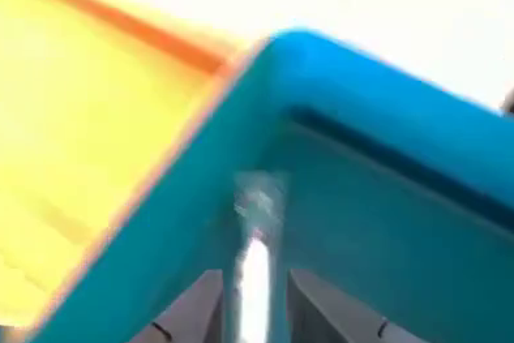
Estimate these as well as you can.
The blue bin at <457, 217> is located 16.1 cm from the end effector's fingertips.
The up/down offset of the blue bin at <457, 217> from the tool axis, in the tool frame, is 2.6 cm down.
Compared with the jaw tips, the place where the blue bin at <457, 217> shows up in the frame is higher.
